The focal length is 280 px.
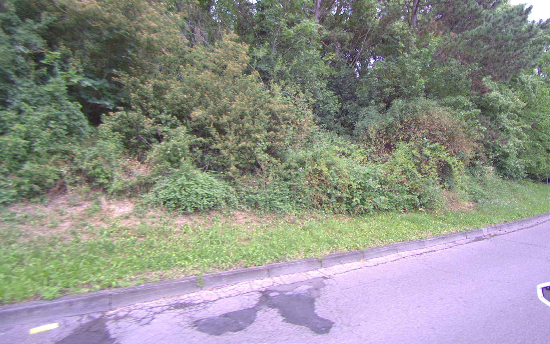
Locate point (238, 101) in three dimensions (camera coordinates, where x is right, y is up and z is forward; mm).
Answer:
(-834, 1496, 6058)

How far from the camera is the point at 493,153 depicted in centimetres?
1508

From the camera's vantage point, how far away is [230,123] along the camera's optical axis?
6411 millimetres

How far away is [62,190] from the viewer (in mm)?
4765

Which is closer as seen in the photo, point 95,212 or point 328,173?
point 95,212

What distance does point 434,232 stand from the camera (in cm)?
669

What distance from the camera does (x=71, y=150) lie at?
17.5 feet

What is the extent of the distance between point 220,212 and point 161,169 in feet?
4.66

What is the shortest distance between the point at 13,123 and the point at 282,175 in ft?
16.6

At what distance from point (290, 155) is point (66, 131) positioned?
4.57m

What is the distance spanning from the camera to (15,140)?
455 cm

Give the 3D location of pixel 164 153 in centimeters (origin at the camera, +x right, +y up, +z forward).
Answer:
(-229, 41, 575)

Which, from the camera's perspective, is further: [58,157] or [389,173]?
[389,173]

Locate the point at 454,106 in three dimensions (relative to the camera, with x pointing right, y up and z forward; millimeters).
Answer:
(6436, 2343, 10242)

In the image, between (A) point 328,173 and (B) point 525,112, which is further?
(B) point 525,112

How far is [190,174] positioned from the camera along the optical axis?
554cm

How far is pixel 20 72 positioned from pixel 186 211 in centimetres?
379

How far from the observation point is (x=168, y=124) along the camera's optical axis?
19.5ft

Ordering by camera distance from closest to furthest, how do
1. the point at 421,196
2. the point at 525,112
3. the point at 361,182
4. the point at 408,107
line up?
the point at 361,182, the point at 421,196, the point at 408,107, the point at 525,112

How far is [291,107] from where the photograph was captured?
6477mm

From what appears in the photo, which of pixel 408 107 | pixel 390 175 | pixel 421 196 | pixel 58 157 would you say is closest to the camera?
pixel 58 157

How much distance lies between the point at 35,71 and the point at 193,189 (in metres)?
3.84

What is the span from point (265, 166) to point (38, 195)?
4.05 meters
